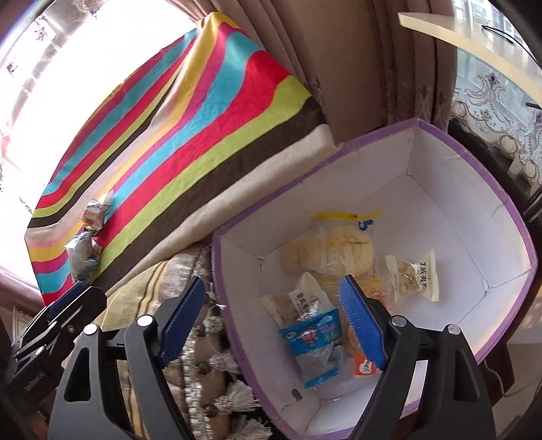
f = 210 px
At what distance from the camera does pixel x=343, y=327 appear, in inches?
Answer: 8.4 inches.
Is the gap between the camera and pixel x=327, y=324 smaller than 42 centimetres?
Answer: Yes.
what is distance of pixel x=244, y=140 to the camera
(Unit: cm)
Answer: 24.0 centimetres.
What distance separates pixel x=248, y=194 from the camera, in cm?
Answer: 20.3 centimetres.
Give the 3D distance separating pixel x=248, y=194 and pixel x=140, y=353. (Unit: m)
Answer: 0.171 metres.
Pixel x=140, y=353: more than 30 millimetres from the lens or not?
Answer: Yes.
